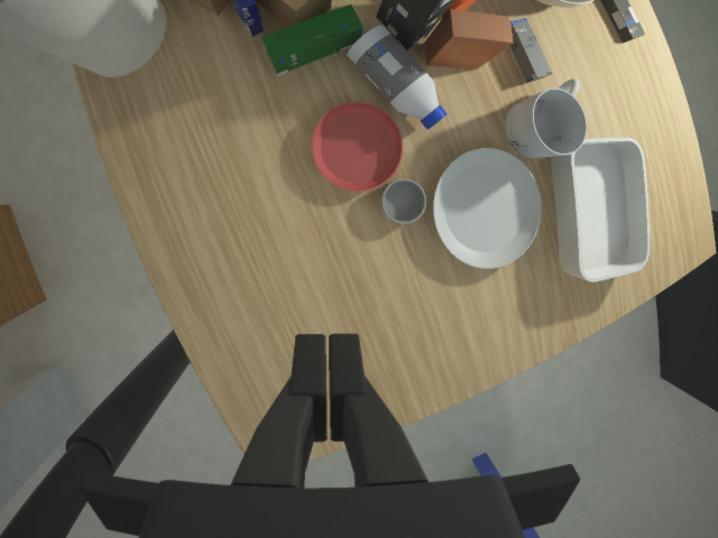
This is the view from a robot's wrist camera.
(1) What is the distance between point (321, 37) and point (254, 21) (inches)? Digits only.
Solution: 3.2
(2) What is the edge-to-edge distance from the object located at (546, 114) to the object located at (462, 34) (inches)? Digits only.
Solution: 2.5
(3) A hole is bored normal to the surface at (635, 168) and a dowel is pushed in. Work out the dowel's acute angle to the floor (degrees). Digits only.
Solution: 0
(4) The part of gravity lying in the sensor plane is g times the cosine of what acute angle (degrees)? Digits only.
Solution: 78
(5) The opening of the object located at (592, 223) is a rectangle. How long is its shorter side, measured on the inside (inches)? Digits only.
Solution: 4.9
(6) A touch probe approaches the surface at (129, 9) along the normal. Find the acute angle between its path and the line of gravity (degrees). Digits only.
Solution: 88
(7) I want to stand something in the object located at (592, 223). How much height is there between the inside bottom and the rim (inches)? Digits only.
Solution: 1.7
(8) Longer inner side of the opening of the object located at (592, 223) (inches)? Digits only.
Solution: 6.8
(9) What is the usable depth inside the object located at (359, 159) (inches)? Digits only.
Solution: 0.5
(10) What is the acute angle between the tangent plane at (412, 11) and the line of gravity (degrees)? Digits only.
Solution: 0
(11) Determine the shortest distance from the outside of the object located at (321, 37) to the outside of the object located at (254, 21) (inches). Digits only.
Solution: 1.1
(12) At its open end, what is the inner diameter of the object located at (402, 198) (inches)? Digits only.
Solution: 1.8
